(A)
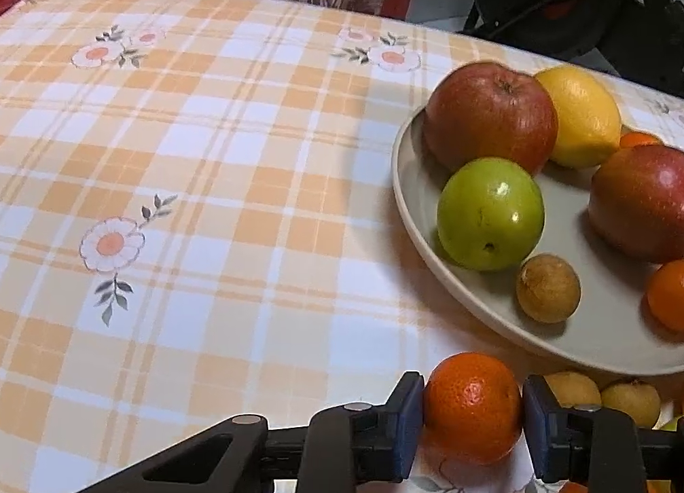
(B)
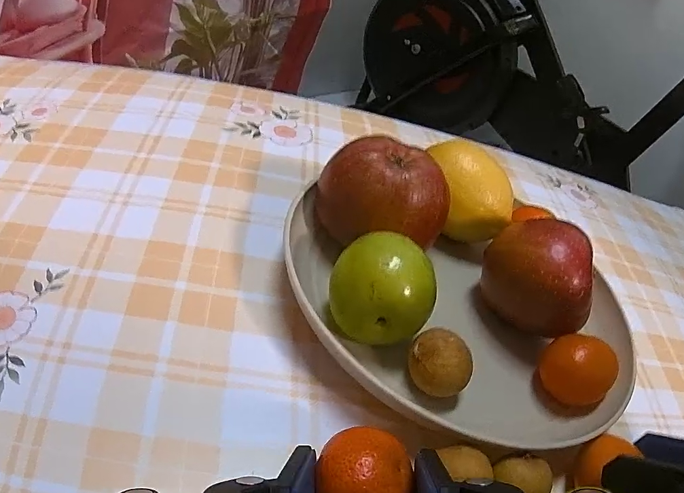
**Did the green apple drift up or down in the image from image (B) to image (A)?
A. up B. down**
A. up

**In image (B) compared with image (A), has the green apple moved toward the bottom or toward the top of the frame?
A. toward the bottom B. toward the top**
A. toward the bottom

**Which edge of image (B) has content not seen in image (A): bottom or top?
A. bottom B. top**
B. top

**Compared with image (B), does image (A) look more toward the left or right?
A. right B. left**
B. left

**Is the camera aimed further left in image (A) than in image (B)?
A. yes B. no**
A. yes

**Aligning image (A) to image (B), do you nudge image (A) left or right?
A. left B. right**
A. left

